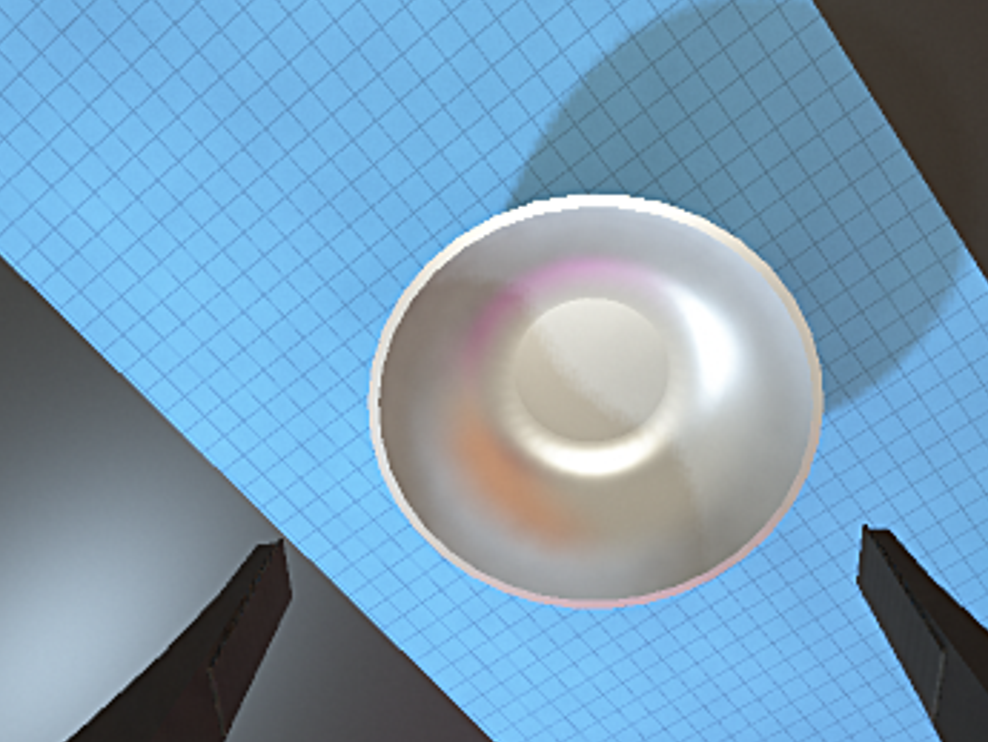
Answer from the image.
Determine whether the bowl located at x=597, y=402 is within 0.067 m of the end-effector fingertips. (Y/N)
N
Should you shift left or right to be lined up with pixel x=697, y=242?
right
Across and up/down, how far is pixel x=874, y=121 from where the TCP is pointing (m)?
0.093 m to the right, 0.067 m up
